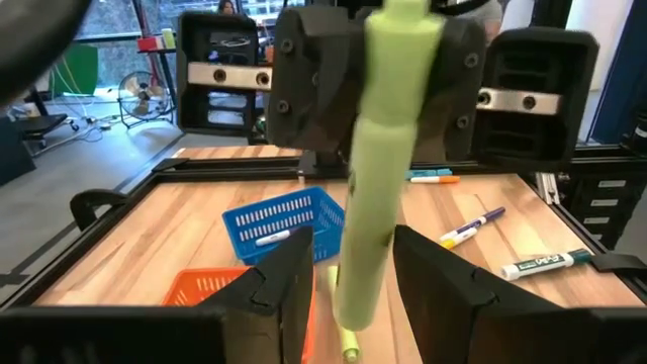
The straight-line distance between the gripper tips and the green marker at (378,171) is 3 centimetres.
